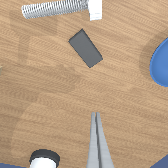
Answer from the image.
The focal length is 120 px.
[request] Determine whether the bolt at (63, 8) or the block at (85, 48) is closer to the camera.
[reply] Closer: the bolt
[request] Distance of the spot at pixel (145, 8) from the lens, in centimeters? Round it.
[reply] About 17cm from the camera.
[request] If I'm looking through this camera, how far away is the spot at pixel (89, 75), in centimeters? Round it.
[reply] It's 23cm away.
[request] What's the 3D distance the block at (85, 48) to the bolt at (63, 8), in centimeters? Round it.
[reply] About 6cm.
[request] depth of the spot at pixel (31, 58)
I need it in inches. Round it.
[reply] Around 8in.
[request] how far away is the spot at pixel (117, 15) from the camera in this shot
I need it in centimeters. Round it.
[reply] 18cm from the camera.
